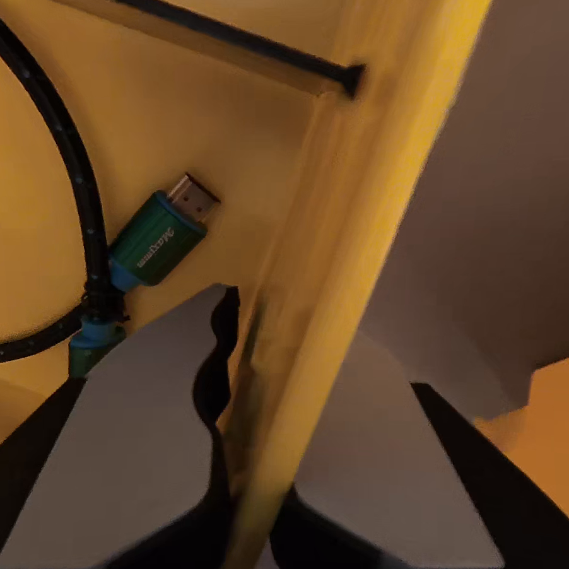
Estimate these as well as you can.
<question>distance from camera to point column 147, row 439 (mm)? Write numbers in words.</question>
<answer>eighty millimetres</answer>
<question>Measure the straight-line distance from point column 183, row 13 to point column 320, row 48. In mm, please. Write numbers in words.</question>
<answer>fifty-seven millimetres</answer>
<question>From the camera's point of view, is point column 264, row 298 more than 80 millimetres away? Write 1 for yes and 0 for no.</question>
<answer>1</answer>
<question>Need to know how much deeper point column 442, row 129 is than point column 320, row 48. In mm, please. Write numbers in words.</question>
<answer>thirty-four millimetres</answer>
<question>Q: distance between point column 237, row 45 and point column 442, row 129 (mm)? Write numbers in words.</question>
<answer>ninety-nine millimetres</answer>
